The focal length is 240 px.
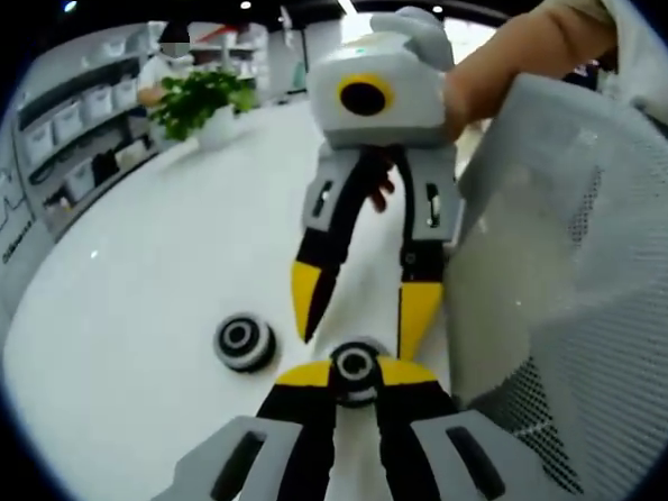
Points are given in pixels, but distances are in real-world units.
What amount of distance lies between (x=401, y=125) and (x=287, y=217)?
191 millimetres

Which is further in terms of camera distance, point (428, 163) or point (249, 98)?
point (249, 98)

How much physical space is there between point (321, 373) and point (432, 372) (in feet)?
0.259

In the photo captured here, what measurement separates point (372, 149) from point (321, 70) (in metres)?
0.064

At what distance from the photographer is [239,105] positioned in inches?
24.11

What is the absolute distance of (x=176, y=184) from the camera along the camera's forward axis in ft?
1.497

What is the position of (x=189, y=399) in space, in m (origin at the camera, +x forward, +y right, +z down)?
(0.123, -0.106, 0.105)

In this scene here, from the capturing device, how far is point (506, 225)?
16.1cm

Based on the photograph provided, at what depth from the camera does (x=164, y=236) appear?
288mm

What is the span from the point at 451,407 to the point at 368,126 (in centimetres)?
13.4

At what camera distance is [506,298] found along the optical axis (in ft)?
0.481

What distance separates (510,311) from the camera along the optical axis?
14.0cm

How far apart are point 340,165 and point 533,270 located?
157 mm

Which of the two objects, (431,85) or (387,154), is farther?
(387,154)

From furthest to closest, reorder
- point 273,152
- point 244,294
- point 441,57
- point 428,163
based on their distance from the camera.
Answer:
point 273,152 > point 244,294 > point 428,163 > point 441,57

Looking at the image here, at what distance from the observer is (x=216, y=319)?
0.580ft

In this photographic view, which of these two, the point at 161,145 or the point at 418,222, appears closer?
the point at 418,222

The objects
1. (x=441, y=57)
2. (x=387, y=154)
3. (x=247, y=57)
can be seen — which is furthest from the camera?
(x=247, y=57)

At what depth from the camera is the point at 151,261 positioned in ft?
0.816

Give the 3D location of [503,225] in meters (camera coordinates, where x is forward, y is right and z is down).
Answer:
(0.164, 0.142, -0.022)

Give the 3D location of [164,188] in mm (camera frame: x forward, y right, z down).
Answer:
(463, -416, -150)

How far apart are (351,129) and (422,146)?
0.144 feet

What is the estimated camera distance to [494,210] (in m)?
0.176
